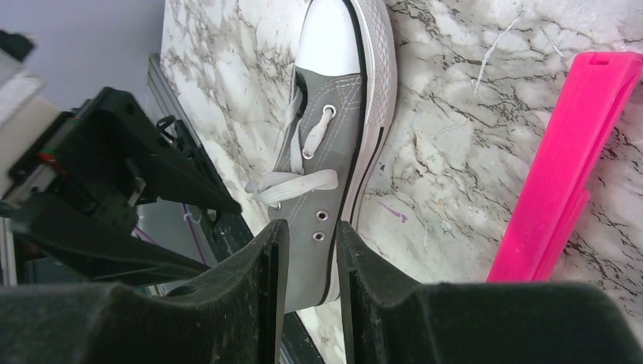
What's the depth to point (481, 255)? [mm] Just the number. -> 194
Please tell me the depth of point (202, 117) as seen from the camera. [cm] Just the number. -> 49.0
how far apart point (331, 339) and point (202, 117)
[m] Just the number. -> 0.356
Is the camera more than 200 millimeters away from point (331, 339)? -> yes
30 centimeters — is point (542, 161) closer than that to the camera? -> yes
